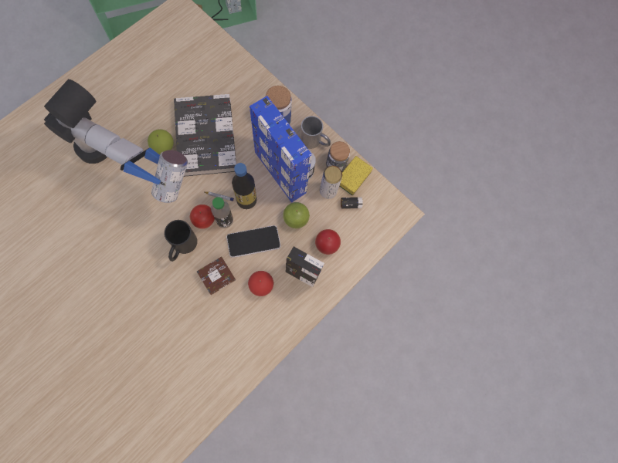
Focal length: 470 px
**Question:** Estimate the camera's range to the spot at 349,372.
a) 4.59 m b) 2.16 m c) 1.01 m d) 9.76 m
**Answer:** b

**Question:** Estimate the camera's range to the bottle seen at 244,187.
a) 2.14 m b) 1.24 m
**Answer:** b

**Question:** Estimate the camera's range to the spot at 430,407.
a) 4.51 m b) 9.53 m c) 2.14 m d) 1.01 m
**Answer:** c

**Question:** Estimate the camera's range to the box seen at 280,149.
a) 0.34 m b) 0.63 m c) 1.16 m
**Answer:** c

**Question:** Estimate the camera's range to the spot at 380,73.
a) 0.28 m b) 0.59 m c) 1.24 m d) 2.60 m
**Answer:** d

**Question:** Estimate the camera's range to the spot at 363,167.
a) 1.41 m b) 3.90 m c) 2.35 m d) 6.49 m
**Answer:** a

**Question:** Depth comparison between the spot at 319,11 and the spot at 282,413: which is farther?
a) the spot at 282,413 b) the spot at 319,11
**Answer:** b

